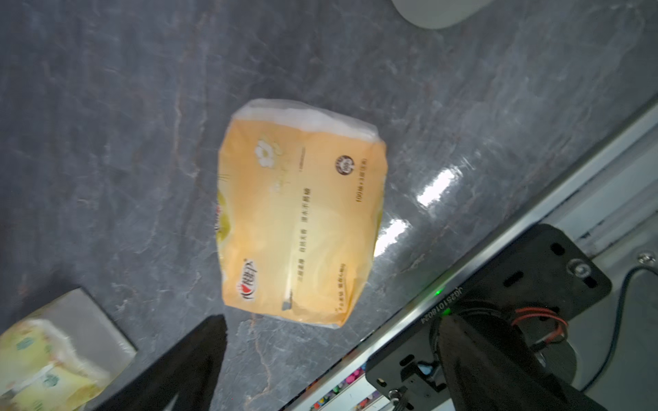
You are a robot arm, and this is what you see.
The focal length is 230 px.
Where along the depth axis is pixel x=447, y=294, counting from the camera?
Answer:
Somewhere near 185 millimeters.
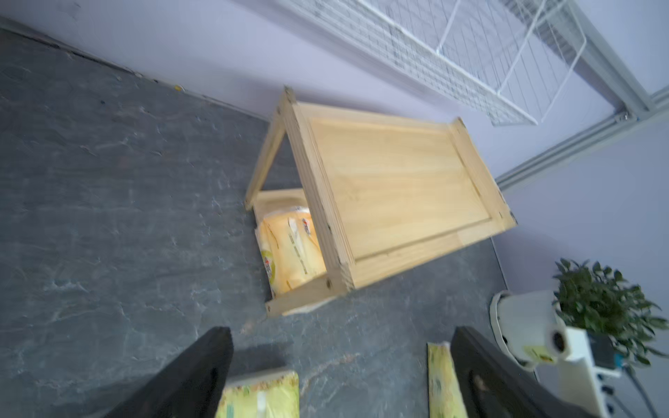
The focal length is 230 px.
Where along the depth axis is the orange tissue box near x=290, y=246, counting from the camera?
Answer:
Somewhere near 344 millimeters.
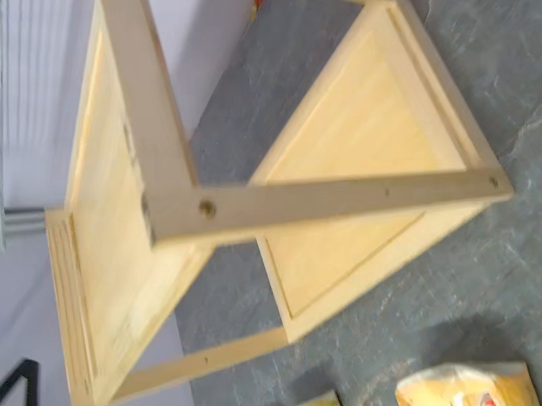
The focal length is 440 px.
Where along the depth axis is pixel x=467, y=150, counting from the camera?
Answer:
Somewhere near 277 millimeters.
